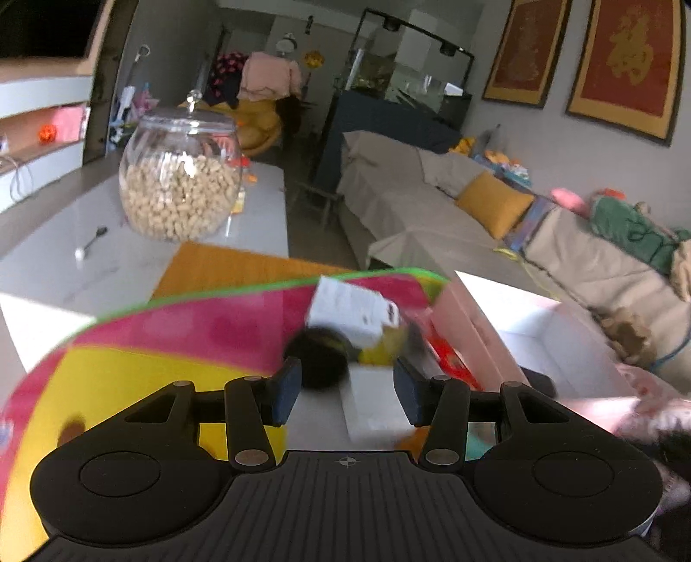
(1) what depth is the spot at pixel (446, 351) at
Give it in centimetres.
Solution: That's 27 centimetres.
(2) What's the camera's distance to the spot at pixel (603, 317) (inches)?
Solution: That's 31 inches.
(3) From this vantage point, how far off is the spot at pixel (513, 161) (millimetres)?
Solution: That's 1566 millimetres.
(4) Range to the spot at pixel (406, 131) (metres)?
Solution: I'd say 2.05 metres.
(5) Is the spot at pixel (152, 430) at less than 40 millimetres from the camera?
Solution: no
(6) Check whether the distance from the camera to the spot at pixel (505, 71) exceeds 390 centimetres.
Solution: no
